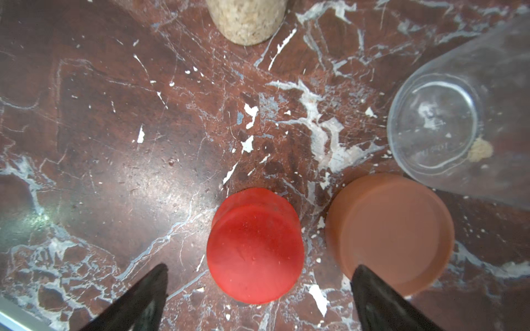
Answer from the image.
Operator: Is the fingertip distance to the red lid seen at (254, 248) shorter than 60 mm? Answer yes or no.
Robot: yes
